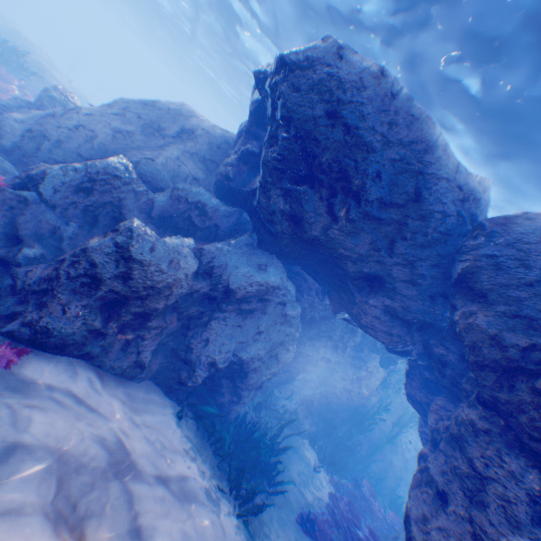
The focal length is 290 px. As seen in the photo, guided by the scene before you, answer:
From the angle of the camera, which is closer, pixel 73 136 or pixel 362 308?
pixel 362 308

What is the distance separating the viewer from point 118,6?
41971mm

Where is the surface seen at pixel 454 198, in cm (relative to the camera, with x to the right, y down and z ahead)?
(340, -132, 541)

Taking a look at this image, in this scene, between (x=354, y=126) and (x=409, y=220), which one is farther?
(x=409, y=220)

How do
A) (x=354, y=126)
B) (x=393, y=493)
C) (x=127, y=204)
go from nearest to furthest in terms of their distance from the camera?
(x=354, y=126)
(x=127, y=204)
(x=393, y=493)

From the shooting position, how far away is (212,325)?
6.61 m

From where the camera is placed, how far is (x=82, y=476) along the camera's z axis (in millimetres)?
3286

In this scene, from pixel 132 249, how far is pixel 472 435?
6.12 meters

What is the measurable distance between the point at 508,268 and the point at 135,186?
703 cm

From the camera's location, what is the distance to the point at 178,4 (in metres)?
23.0

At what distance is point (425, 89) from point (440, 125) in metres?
1.72

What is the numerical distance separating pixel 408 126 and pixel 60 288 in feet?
20.4

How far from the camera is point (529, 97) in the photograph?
8279 millimetres

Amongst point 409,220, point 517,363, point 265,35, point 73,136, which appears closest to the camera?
point 517,363

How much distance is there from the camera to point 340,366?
12337mm

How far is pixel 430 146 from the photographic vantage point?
5196 millimetres

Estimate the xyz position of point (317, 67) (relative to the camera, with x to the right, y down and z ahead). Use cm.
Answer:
(81, -347, 509)

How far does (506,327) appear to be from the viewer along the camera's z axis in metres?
4.35

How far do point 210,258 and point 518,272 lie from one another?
17.8ft

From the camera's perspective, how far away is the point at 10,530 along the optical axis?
8.14ft

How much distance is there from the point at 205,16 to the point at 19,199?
2300 centimetres

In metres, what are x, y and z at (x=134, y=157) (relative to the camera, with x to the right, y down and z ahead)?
(-3.32, -2.76, 7.29)

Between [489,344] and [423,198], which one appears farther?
[423,198]
